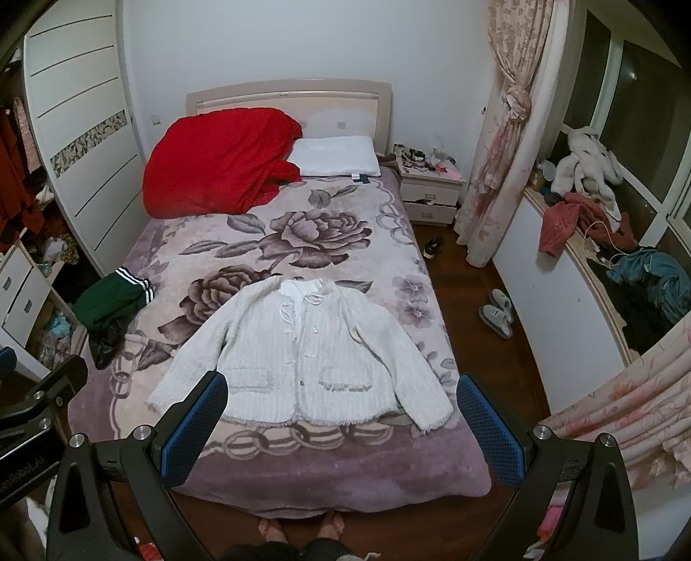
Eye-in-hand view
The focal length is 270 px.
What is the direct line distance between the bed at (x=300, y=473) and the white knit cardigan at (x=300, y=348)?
35.1cm
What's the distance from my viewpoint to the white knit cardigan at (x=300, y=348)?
76.1cm
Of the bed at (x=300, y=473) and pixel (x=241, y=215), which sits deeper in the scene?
pixel (x=241, y=215)
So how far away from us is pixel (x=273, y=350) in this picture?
74.8cm
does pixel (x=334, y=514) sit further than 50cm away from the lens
yes
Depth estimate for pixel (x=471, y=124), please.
165.3cm
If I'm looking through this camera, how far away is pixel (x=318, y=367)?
72.1cm
